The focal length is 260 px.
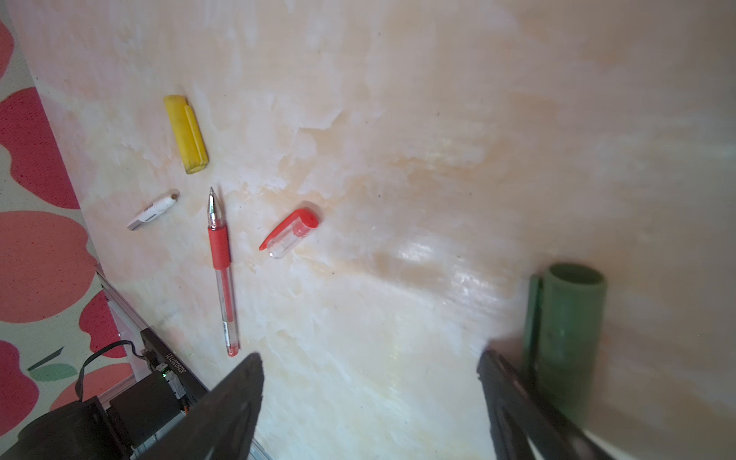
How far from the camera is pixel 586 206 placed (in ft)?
0.225

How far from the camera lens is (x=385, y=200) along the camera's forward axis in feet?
0.331

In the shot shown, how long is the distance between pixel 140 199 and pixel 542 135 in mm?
322

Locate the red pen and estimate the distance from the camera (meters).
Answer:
(222,270), 0.181 meters

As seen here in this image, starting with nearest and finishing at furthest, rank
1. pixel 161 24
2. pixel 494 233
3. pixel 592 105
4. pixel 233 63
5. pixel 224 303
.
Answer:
pixel 592 105
pixel 494 233
pixel 233 63
pixel 161 24
pixel 224 303

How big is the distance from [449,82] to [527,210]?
0.043 m

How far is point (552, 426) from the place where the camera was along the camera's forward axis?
0.066 meters

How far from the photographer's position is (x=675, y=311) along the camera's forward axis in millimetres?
65

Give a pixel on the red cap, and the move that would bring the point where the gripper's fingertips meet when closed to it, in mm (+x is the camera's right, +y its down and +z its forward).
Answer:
(293,232), offset (-39, -46, 33)

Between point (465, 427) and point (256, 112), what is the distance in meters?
0.165

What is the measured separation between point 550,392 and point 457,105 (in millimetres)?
86

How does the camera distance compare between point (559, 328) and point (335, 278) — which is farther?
point (335, 278)

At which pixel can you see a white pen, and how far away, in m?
[153,211], 0.217 m

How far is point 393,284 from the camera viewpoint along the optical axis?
0.110 metres

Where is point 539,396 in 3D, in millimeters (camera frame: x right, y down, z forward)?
(49, 47, 74)

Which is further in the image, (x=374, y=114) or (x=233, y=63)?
(x=233, y=63)

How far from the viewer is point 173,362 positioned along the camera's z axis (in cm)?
33.0

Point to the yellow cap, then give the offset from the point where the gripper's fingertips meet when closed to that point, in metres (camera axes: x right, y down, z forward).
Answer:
(186, 133), offset (-0.110, -0.100, 0.058)

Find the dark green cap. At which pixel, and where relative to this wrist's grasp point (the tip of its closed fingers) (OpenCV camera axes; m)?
(565, 330), offset (0.053, -0.023, -0.025)

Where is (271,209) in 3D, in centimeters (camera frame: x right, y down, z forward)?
(-5.4, -0.7, 14.1)

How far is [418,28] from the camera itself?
7.8 centimetres

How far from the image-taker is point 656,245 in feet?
0.208
